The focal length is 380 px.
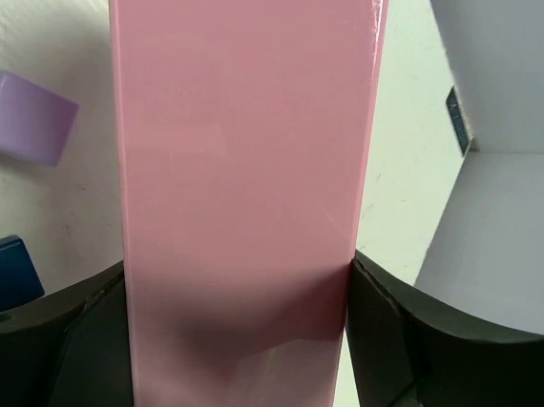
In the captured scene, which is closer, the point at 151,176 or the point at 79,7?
the point at 151,176

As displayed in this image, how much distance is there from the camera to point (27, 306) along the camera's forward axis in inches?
3.33

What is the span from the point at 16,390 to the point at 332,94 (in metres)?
0.093

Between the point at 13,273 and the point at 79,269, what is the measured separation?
0.035m

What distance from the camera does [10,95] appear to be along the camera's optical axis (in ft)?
0.460

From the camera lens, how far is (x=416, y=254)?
47.9cm

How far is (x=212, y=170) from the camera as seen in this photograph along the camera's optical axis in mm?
98

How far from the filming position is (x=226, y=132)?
0.096m

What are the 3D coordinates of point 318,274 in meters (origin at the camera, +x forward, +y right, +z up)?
(0.116, 0.014, -0.022)

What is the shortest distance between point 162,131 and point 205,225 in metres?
0.027

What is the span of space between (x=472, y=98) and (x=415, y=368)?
0.567m

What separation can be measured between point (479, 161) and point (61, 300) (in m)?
0.658

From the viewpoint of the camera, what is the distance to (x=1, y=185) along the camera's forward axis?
0.165m

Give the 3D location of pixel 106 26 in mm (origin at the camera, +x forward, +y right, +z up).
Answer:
(190, -85, 91)

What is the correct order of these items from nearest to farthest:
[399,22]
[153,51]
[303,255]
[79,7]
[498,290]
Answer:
[153,51]
[303,255]
[79,7]
[399,22]
[498,290]

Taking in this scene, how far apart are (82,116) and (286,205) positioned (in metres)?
0.135

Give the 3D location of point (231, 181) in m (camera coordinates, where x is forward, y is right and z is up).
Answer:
(0.100, -0.011, 0.006)

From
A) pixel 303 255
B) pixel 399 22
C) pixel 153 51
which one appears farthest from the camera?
pixel 399 22

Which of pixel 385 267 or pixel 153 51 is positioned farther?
pixel 385 267

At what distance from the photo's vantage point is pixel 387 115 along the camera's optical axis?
392 mm

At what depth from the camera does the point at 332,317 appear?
0.122 metres

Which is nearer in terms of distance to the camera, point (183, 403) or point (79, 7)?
point (183, 403)

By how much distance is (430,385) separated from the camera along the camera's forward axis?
0.068 metres
